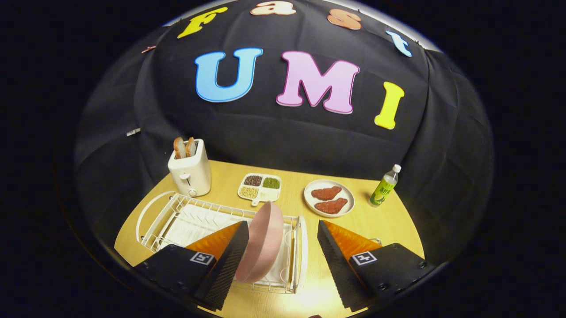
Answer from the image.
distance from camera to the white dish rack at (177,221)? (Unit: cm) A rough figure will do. About 33 cm from the camera.
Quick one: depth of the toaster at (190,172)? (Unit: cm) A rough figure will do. Its depth is about 38 cm.
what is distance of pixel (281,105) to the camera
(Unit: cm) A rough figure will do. 55 cm from the camera.
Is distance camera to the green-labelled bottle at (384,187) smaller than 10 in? nope
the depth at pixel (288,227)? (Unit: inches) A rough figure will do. Looks like 15 in.
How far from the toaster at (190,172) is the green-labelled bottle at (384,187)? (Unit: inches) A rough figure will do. Best guess: 26 in.
